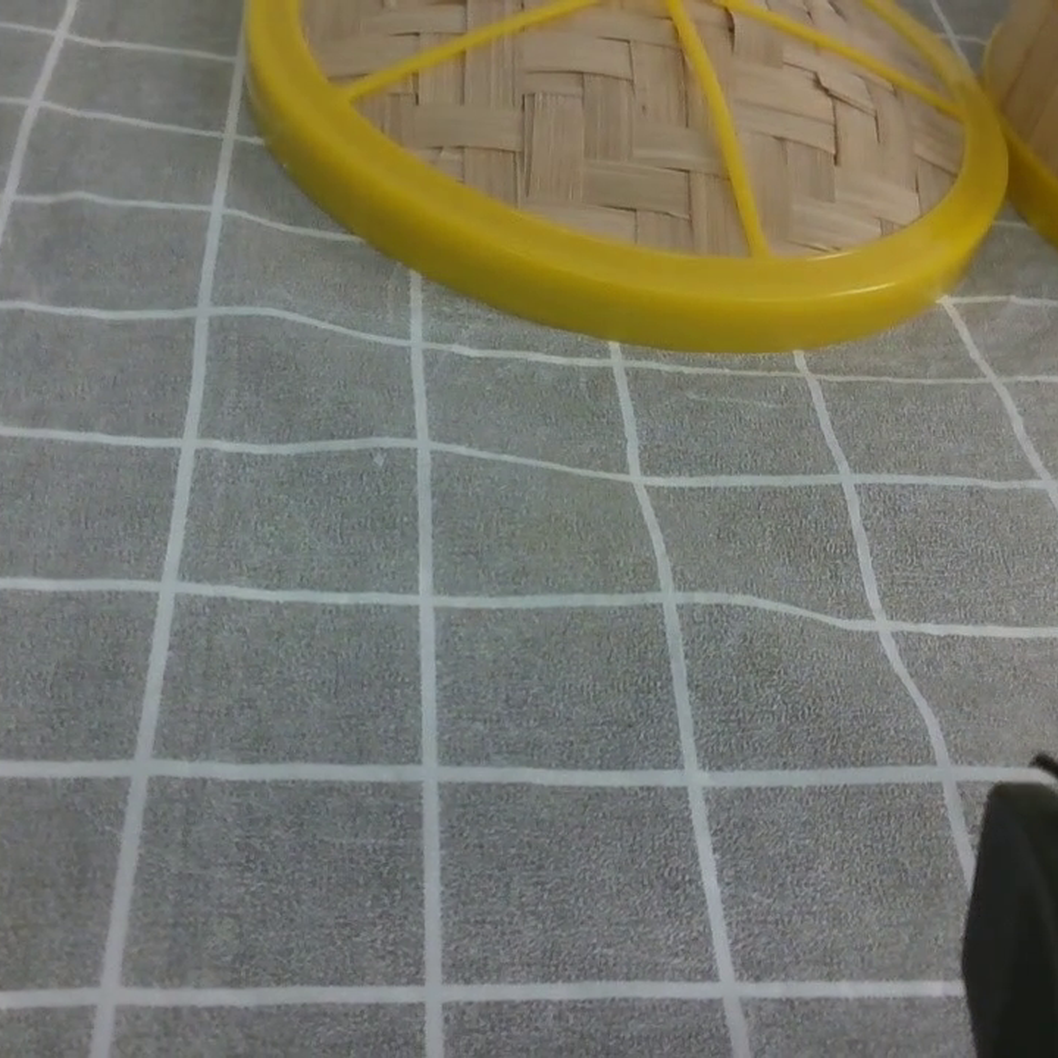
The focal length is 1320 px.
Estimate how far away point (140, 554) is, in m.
0.26
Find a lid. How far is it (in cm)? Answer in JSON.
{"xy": [620, 149], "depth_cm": 34.2}
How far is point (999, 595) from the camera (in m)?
0.29
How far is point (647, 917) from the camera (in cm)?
22.4
